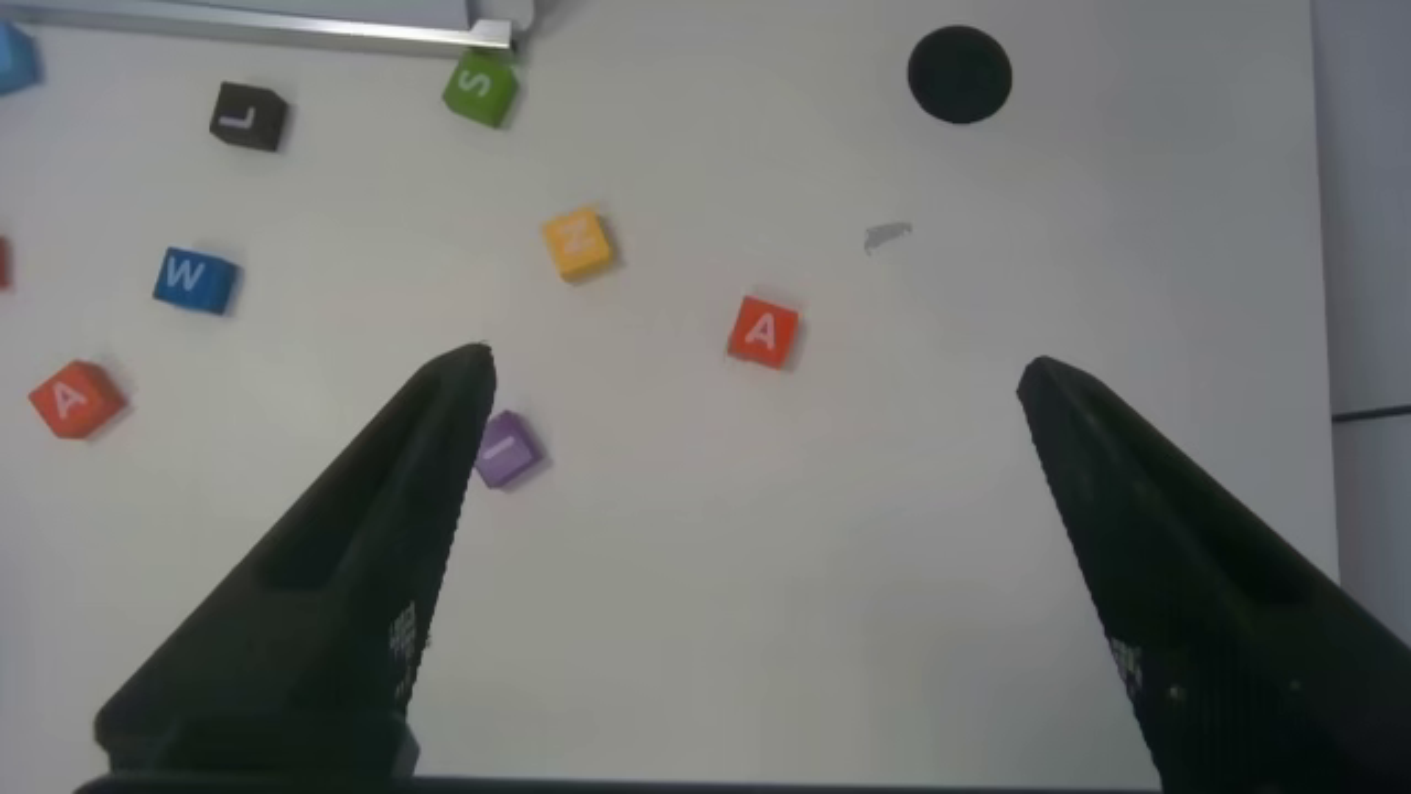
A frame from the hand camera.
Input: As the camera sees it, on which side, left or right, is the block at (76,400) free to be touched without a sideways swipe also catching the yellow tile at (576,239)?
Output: left
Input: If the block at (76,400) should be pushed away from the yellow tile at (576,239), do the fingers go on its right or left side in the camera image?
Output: right
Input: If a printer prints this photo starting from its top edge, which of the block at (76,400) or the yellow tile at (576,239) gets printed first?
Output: the yellow tile
